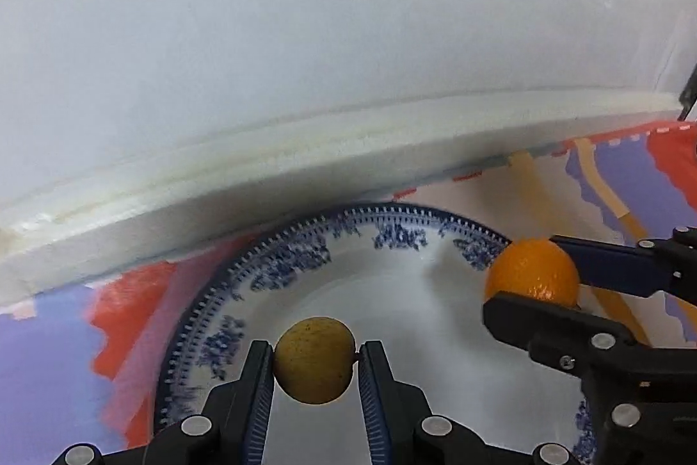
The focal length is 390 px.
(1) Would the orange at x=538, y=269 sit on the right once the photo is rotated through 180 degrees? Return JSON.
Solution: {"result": "no"}
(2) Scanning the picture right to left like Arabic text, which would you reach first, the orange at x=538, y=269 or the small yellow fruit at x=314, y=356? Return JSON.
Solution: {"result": "the orange"}
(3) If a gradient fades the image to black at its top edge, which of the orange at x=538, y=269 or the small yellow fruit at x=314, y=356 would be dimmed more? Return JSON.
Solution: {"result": "the orange"}
